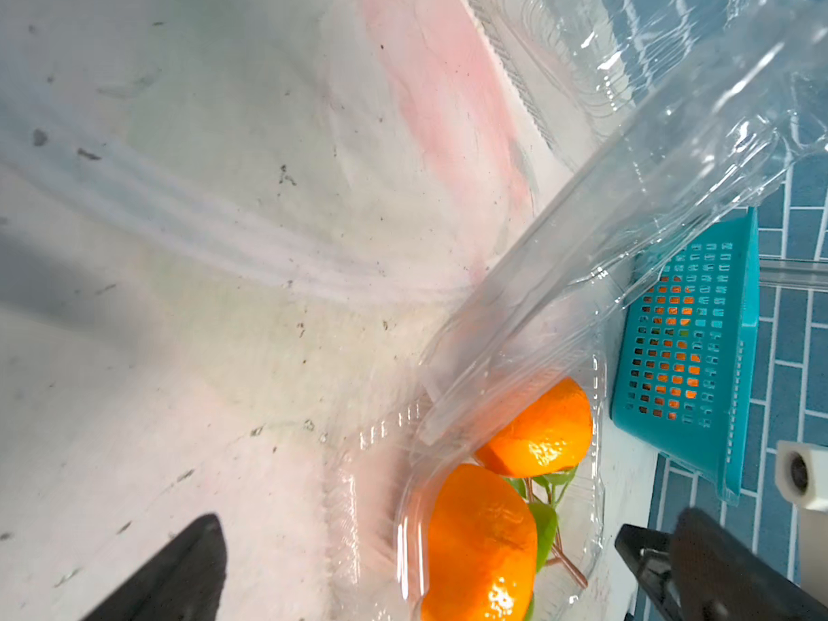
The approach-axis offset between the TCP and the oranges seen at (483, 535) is 5.2 centimetres.
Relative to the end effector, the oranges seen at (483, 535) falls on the right.
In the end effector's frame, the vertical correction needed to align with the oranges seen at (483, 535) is 8.5 centimetres down.
